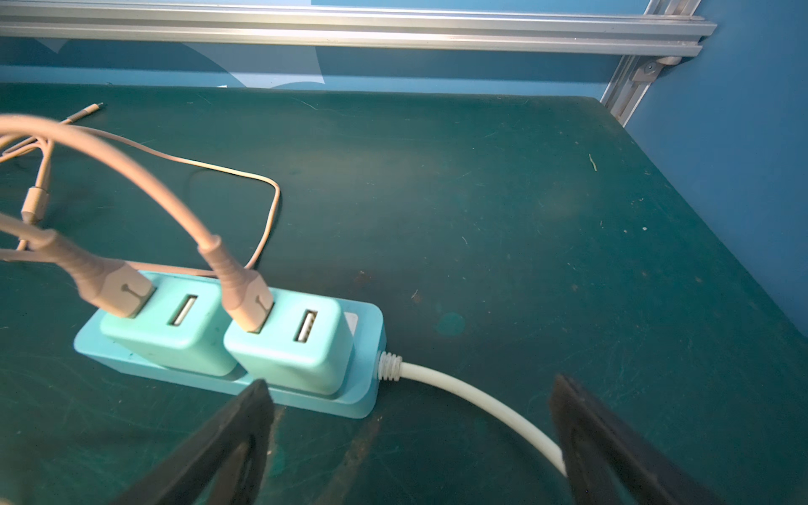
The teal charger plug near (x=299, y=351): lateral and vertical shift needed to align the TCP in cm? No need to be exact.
4 centimeters left, 0 centimeters up
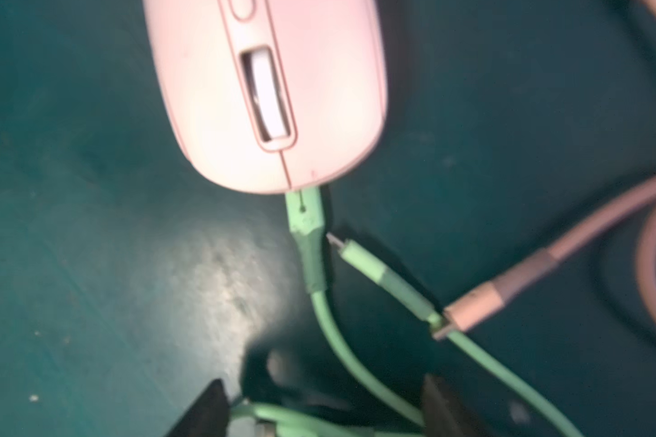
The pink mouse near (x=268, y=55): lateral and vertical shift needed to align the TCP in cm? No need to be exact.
1 centimeter left, 9 centimeters up
